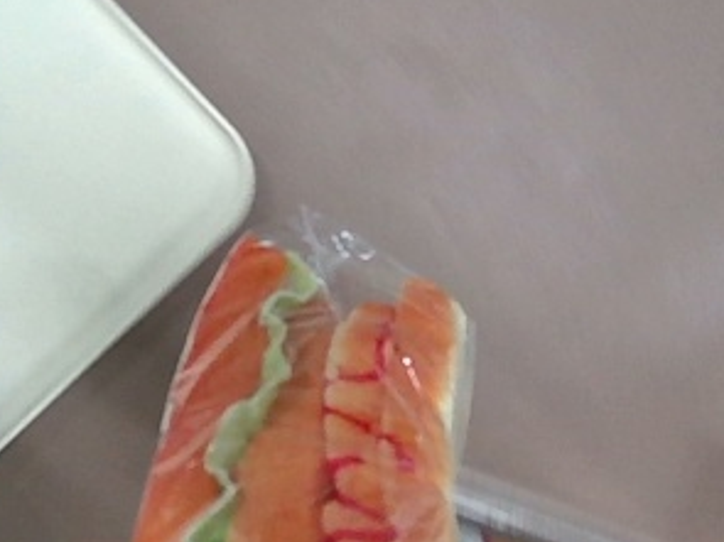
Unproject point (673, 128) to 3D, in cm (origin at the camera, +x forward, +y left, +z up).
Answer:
(46.3, -15.2, 6.9)

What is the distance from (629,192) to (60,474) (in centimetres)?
32.1

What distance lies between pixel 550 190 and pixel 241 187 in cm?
15.1

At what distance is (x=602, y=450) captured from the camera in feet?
1.60

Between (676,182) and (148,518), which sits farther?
(676,182)

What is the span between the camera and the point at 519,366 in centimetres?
47.9

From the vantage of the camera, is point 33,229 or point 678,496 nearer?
point 33,229

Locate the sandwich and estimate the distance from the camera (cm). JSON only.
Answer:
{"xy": [295, 523], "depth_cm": 11.2}

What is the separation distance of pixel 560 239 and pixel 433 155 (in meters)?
0.08

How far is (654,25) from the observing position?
1.494ft

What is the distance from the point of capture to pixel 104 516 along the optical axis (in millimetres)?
486

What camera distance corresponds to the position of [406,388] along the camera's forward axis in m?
0.14

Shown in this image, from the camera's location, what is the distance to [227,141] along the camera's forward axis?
0.46 metres

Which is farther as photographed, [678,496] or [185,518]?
[678,496]

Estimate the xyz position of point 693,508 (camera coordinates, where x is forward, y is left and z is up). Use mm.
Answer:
(493, -175, -126)

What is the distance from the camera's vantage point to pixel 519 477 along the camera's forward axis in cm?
48.8

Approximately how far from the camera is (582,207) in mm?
468
